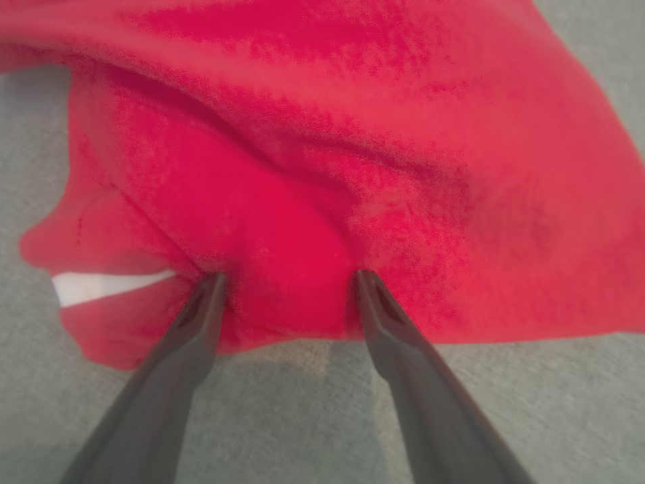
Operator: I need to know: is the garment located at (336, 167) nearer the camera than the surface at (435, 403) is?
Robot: No.
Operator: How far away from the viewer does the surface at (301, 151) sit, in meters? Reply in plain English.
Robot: The z-distance from the camera to the surface at (301, 151) is 0.106 meters.
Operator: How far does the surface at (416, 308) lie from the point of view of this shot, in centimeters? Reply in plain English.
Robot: In camera coordinates, the surface at (416, 308) has a depth of 10.9 centimeters.
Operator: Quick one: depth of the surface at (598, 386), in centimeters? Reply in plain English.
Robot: The surface at (598, 386) lies at roughly 11.7 centimeters from the camera.
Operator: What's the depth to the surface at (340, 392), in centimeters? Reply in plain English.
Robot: The z-distance from the camera to the surface at (340, 392) is 9.9 centimeters.
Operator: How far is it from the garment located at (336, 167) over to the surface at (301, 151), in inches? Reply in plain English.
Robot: The Euclidean distance from the garment located at (336, 167) to the surface at (301, 151) measures 0.5 inches.
